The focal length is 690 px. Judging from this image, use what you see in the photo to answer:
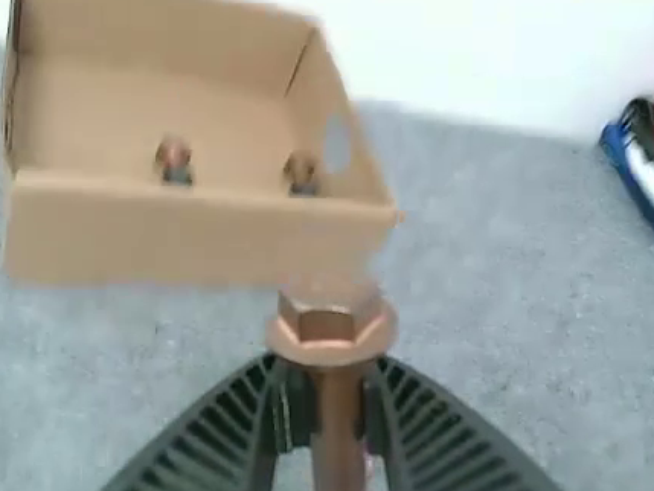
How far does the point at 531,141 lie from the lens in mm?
647

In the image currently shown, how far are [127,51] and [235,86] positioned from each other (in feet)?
0.259

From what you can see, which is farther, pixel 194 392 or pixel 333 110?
pixel 333 110

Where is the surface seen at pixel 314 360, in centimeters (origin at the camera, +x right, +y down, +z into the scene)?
(-0.2, 1.9, 11.4)

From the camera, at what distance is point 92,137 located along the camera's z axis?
42.0 centimetres

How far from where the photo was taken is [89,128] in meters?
0.425

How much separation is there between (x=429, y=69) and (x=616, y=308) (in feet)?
0.816

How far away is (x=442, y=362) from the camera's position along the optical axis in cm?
40.9

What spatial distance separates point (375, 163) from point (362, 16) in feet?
0.576

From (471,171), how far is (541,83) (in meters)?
0.131

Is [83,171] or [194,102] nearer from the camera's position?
[83,171]

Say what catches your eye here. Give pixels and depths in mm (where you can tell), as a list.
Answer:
- coppery hex-headed metal bolt (333, 415): 119 mm
- copper bolt (331, 461)

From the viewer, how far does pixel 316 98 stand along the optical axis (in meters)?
0.480

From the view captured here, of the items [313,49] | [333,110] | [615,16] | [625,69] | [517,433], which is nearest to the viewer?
[517,433]

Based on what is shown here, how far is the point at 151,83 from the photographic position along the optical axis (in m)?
0.477

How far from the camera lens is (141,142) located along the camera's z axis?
0.434 m

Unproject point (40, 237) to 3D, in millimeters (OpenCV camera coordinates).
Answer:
(-129, -4, 321)

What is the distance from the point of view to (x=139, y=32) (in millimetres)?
458
